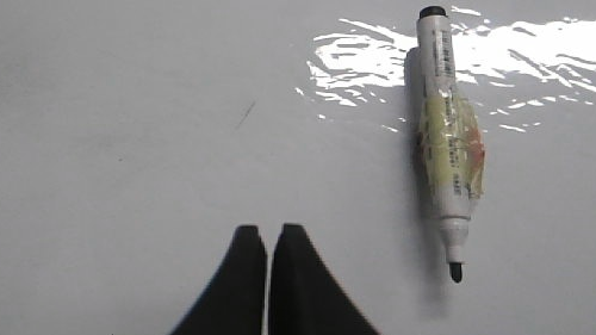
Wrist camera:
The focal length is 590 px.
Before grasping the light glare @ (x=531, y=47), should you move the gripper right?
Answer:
yes
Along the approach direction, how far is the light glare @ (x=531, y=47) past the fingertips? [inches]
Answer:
7.8
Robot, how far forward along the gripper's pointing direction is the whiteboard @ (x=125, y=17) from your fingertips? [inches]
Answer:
8.8
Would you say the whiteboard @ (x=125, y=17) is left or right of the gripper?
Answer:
left
